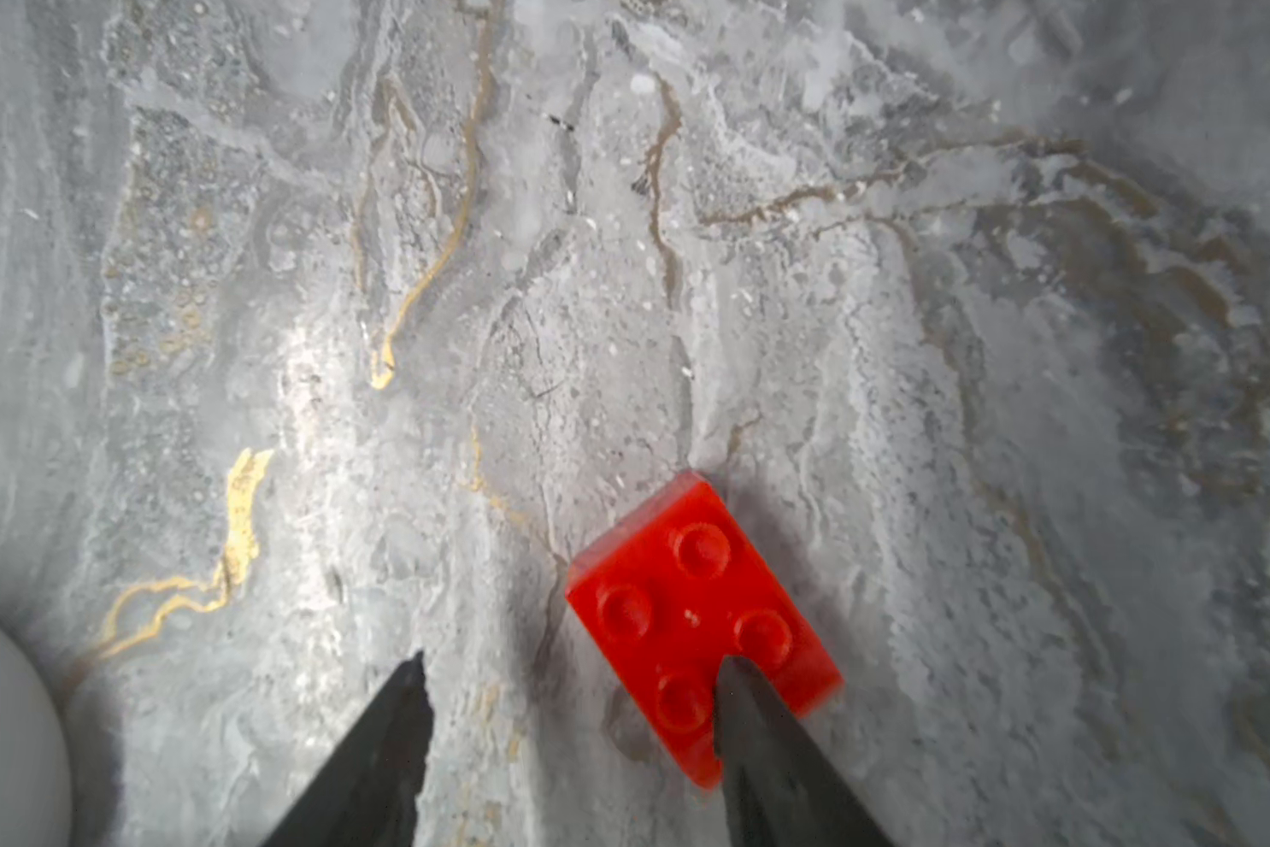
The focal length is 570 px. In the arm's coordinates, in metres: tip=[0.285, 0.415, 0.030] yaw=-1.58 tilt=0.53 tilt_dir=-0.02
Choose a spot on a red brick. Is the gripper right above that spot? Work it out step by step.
Red brick: at (697, 620)
Where the gripper would land: (581, 643)
Offset right in the image: about 0.021 m
Offset up in the image: about 0.010 m
Image right, in the arm's axes = (cos(yaw), sin(yaw)) = (cos(-1.58), sin(-1.58)) = (-0.009, -1.000)
Image up, in the arm's axes = (-sin(yaw), cos(yaw)) = (1.000, -0.009)
Move = offset right * image right + offset up * image up = 0.021 * (-0.009, -1.000) + 0.010 * (1.000, -0.009) = (0.010, -0.021) m
Goal = tip + move = (0.285, 0.415) + (0.010, -0.021) = (0.295, 0.394) m
Length of the move = sqrt(0.010^2 + (-0.021)^2) = 0.023 m
Lined up (within 0.02 m)? 0.023 >= 0.02, so no
